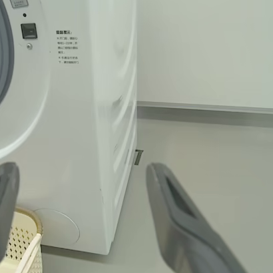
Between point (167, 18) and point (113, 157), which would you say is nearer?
point (113, 157)

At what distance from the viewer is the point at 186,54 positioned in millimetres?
1039

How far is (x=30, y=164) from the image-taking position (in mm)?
545

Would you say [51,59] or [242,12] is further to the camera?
[242,12]

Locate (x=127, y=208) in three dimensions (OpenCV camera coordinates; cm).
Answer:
(-2.1, 17.7, 81.3)

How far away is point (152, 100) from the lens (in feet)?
3.69

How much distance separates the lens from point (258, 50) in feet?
3.35

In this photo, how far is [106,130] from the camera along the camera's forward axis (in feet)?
1.76

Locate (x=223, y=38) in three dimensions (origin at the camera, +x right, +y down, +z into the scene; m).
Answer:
(0.236, -0.270, 1.007)

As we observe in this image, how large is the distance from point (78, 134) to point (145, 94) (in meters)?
0.63

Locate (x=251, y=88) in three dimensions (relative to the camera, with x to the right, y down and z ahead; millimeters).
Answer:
(337, -138, 1084)

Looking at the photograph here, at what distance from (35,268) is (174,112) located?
34.92 inches

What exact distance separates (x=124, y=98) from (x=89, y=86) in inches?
9.27

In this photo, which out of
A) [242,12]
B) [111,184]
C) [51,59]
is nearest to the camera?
[51,59]

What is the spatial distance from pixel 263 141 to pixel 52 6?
864mm

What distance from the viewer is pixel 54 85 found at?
0.47 metres

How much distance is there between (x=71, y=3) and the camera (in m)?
0.41

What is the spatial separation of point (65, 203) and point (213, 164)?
527 mm

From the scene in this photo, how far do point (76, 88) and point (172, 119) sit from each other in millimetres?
791

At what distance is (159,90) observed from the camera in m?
1.10

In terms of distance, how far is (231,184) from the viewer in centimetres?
91.6

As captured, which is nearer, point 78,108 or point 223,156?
point 78,108

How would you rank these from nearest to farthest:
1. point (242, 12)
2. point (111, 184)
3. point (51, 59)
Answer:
point (51, 59), point (111, 184), point (242, 12)
